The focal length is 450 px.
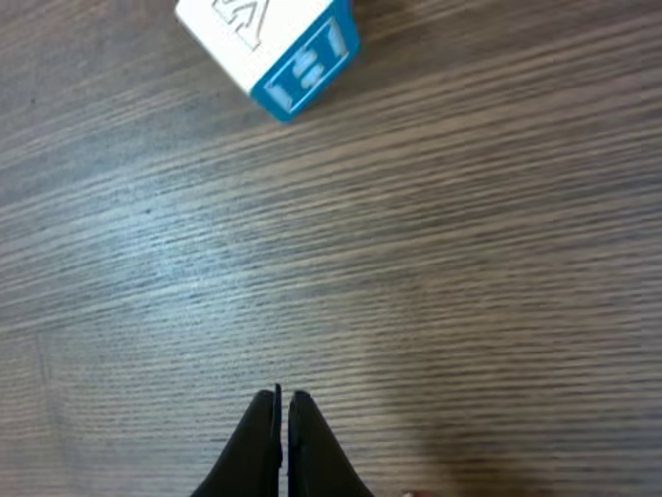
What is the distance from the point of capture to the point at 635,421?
0.114 metres

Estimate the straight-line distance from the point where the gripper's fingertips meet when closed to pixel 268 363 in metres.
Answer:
0.039

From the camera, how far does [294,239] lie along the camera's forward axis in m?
0.129

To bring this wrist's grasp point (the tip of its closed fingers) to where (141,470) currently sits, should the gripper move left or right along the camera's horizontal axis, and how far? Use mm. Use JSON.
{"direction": "left", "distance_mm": 53}

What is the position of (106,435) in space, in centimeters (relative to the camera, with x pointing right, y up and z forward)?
(-7.7, -6.4, 14.6)

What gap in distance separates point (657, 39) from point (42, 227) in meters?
0.185

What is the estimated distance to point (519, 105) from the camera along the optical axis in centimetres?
11.6

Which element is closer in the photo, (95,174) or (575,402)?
(575,402)

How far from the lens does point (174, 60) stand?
0.135 meters

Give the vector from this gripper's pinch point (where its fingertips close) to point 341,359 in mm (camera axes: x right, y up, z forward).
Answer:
(13, 3, 34)

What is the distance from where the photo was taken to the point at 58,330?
0.486ft

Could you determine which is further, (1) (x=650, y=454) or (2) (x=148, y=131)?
(2) (x=148, y=131)

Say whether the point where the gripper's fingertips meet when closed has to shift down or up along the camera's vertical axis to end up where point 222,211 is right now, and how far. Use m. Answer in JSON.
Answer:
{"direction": "up", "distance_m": 0.046}

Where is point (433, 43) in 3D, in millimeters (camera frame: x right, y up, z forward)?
(27, 54, 120)

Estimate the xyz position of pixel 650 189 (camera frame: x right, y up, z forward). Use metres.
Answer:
(0.074, 0.014, 0.111)

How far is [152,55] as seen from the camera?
0.137m

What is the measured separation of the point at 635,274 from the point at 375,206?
6.3 centimetres

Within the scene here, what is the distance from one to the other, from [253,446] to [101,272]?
0.103 meters

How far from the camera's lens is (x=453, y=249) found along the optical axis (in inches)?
4.75

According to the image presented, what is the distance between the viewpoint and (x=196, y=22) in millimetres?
102

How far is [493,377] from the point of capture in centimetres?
12.0

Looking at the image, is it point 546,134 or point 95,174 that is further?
point 95,174

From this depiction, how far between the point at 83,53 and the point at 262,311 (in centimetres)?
10.6

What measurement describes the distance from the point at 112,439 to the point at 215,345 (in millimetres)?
53
